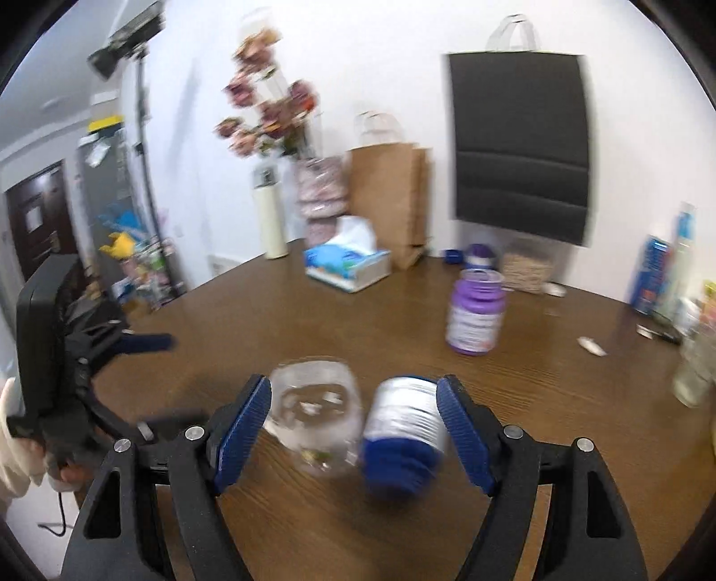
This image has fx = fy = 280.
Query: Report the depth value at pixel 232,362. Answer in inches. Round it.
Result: 13
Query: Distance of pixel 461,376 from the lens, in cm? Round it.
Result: 29
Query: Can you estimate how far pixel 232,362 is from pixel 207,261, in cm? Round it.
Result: 119
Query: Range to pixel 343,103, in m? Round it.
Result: 0.54
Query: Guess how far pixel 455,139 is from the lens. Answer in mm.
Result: 378
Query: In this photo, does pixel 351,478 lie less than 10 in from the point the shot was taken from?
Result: Yes.
